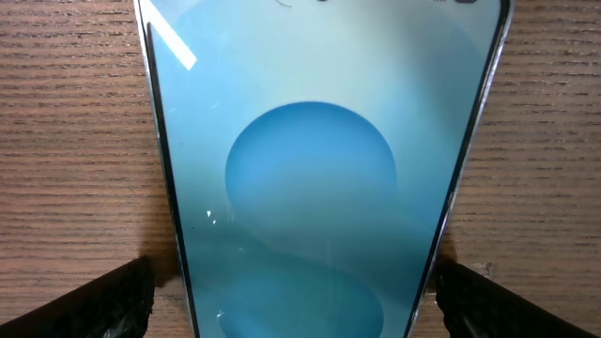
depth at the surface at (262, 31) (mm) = 66
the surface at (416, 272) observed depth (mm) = 93
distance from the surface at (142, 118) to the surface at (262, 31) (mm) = 39
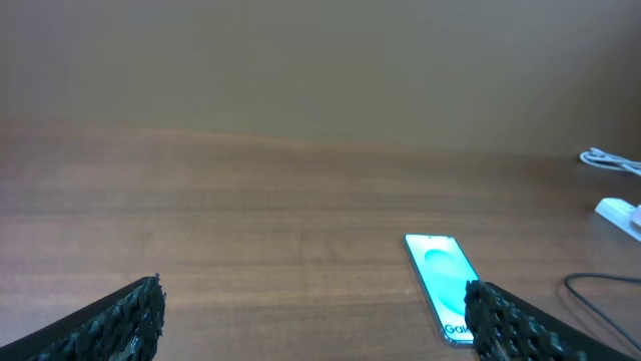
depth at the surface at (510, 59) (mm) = 626
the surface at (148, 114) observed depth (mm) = 574
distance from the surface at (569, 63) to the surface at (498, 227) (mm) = 428
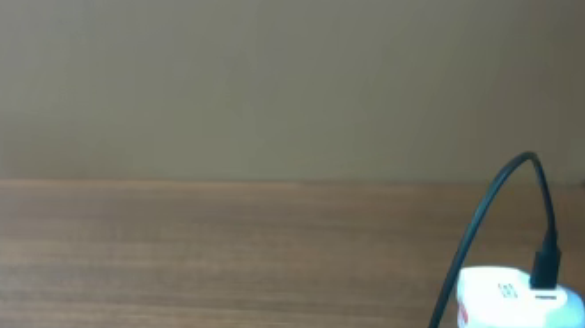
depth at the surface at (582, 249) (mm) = 506
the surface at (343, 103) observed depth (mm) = 612
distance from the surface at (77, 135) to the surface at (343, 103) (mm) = 294
